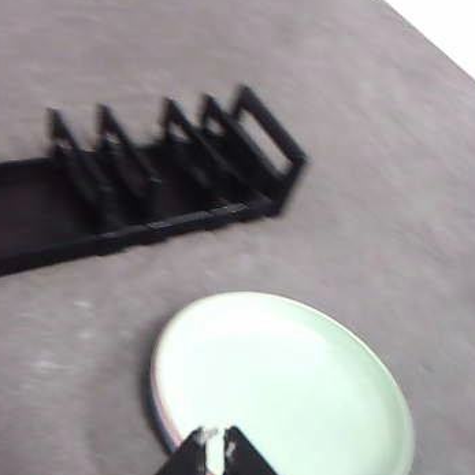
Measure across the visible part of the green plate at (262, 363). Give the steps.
Real size ≈ 22.3 cm
Edges: (160, 338), (411, 461)
Size in the image = √((411 − 160)² + (461 − 338)²) = 280 px
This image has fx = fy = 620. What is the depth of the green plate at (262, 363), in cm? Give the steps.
Distance from the camera = focal length × real size ÷ size in the image = 620 × 22.3 ÷ 280 = 49.4 cm
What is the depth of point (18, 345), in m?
0.476
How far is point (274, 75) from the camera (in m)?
0.846
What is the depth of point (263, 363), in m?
0.529
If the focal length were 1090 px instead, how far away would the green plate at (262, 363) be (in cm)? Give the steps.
Distance from the camera = focal length × real size ÷ size in the image = 1090 × 22.3 ÷ 280 = 86.8 cm
